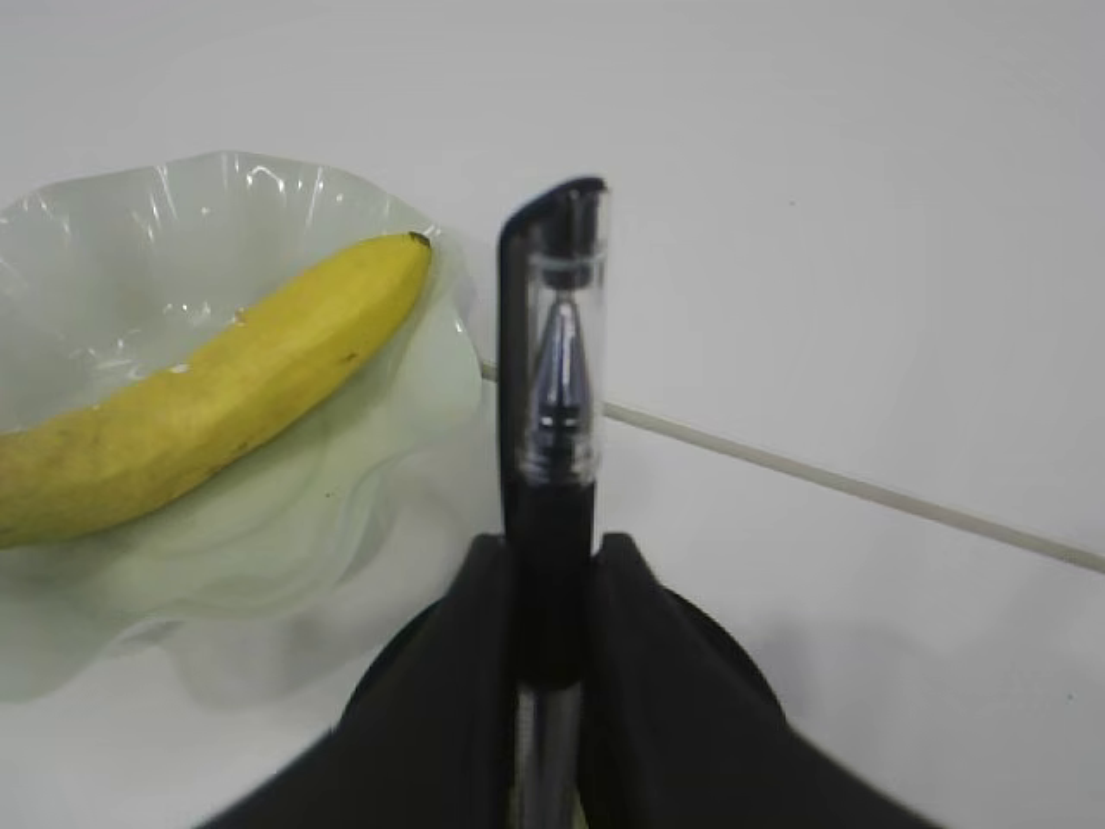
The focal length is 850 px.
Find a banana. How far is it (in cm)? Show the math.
Location: (97, 467)
Opposite edges: (193, 355), (246, 454)
Size in the image = √((246 − 193)² + (454 − 355)²) = 112 px
Actual size ≈ 4.0 cm
Distance = focal length × actual size / size in the image = 850 × 4.0 / 112 = 30.4 cm
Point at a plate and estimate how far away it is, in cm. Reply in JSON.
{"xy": [125, 266], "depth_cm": 34.6}
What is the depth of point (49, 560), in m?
0.289
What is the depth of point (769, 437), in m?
0.314
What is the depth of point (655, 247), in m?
0.382
